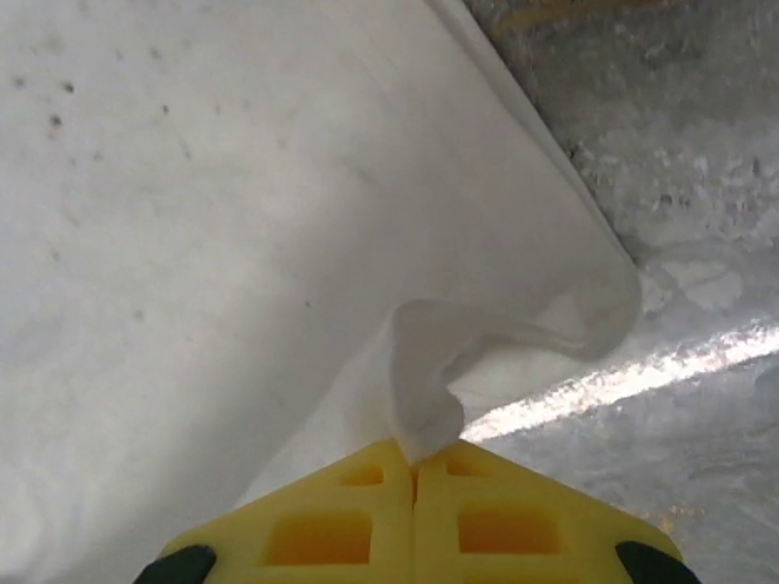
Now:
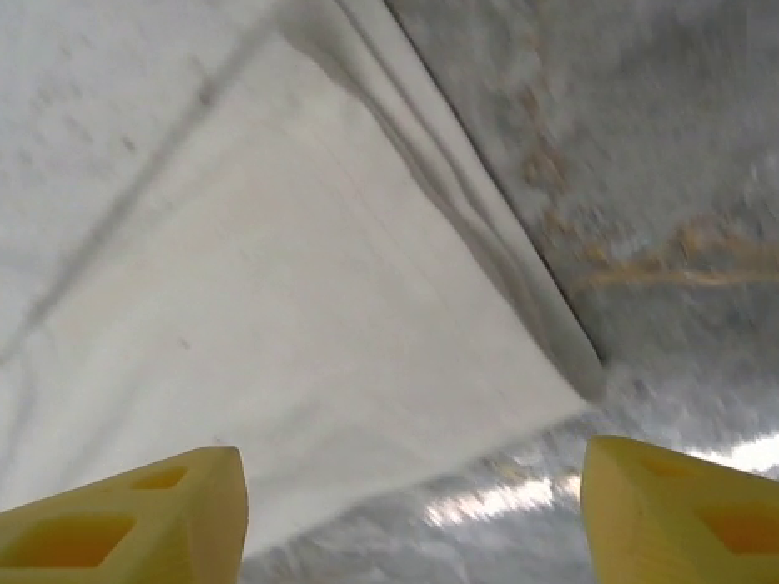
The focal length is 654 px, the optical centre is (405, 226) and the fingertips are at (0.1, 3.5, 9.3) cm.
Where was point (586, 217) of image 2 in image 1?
out of view
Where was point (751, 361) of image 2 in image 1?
[697, 98]
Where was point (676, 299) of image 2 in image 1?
[609, 33]
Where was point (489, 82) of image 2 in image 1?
out of view
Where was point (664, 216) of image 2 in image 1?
out of view
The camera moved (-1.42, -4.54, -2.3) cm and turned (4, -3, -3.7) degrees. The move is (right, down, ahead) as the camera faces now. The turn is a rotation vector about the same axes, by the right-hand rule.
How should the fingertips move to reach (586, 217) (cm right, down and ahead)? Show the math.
Same point in image 1: out of view, so can't triangulate
Depth by eye ~ 16.0 cm
Right of the camera = (x - centre x) * depth / focal length = (586 - 405) * 16.0 / 654 = 4.4 cm
Down from the camera = (y - centre y) * depth / focal length = (217 - 226) * 16.0 / 654 = -0.2 cm
From the fingertips = (right, down, depth) - fingertips = (4.4, -0.2, 16.0) - (0.1, 3.5, 9.3) = (4.3, -3.7, 6.7) cm
Would closing now pinch that exact spot? no
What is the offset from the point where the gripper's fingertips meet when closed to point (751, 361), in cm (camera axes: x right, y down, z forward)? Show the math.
Same point in image 1: (697, 98)
Lens distortion: small
Without the rotation = (697, 98) rotated by (-4, 3, 3.7) degrees = (742, 163)
Shift in y = 163 - 361 = -198 px
Pixels from centre = 163 - 226 = -63 px
Depth = (focal length * move down - pixels from centre * move ahead) / shift = (654 * (-4.54) - (-63) * (-2.3)) / (-198) = (-2969.16 - 144.9) / (-198) = -3114.06 / (-198) = 15.7 cm
Right of the camera = (x - centre x) * depth / focal length = (751 - 405) * 15.7 / 654 = 8.3 cm
Down from the camera = (y - centre y) * depth / focal length = (361 - 226) * 15.7 / 654 = 3.2 cm
From the fingertips = (right, down, depth) - fingertips = (8.3, 3.2, 15.7) - (0.1, 3.5, 9.3) = (8.2, -0.3, 6.4) cm
Would closing now pinch that exact spot? no
